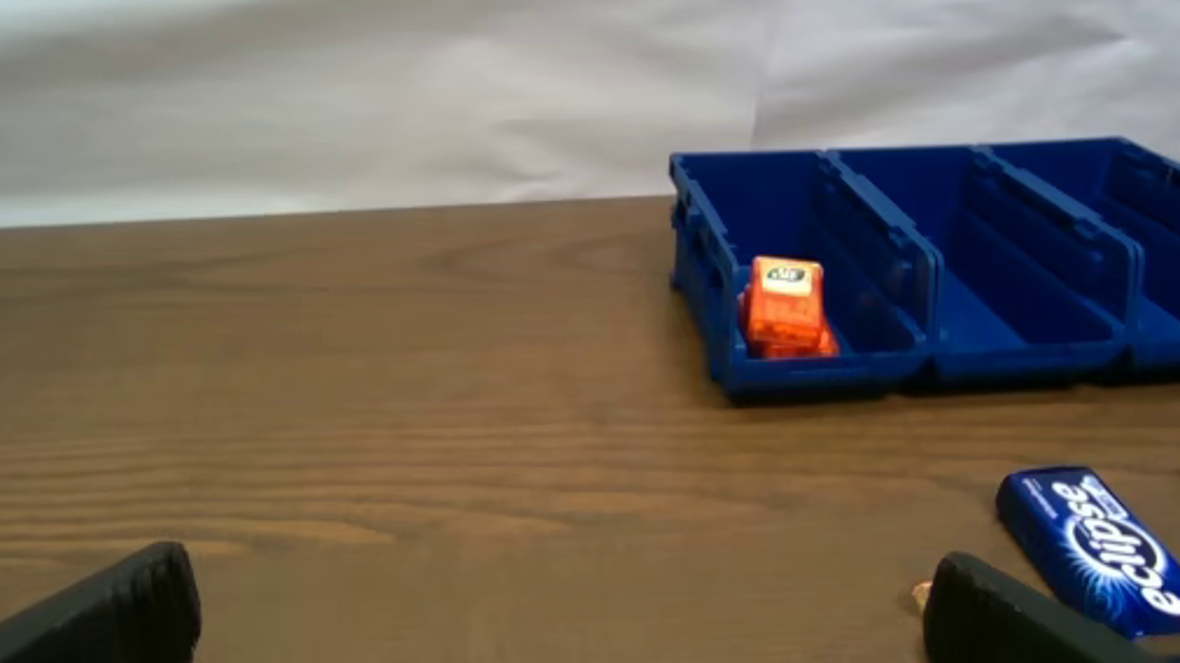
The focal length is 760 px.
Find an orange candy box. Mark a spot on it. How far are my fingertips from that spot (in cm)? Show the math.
Where the fingertips would meet: pixel (547, 597), depth: about 9.6 cm
Orange candy box: pixel (789, 304), depth: about 38.8 cm
Ahead = object depth - fingertip depth = 38.8 - 9.6 = 29.2 cm
Right of the fingertips: about 12.5 cm
Down from the fingertips: about -4.2 cm
Total distance = sqrt(ahead^2 + right^2 + down^2) = sqrt(29.2^2 + 12.5^2 + (-4.2)^2) = 32.0 cm
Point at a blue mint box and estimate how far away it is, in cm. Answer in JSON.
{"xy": [1115, 561], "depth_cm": 27.3}
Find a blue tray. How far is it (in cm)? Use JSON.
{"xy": [819, 372], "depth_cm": 37.1}
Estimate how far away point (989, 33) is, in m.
0.566
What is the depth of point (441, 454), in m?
0.366
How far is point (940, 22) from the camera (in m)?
0.559
